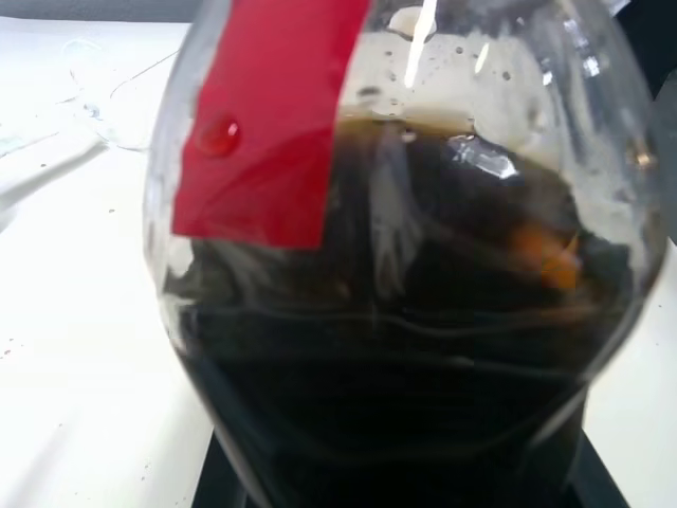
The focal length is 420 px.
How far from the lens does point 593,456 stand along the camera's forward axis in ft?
0.239

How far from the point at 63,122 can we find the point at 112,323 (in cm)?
20.8

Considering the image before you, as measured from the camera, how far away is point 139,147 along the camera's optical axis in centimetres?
26.3

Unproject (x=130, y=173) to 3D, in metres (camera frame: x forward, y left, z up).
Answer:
(0.248, 0.124, 0.050)

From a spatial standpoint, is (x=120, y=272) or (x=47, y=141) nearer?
(x=120, y=272)

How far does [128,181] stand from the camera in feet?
0.797

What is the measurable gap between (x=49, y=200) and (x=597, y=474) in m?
0.266

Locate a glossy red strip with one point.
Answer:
(270, 118)

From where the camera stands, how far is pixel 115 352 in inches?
6.11

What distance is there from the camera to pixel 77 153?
0.265m

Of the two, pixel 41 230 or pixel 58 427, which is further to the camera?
pixel 41 230

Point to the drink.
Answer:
(402,339)

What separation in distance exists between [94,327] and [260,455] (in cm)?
11.3

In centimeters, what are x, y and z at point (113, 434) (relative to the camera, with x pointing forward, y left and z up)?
(13.1, 7.1, -5.7)

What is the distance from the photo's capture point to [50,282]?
182 mm

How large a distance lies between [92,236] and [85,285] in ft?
0.119

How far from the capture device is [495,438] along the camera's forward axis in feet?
0.212

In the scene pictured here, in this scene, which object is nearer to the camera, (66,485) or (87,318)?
(66,485)

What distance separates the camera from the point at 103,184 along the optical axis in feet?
0.789
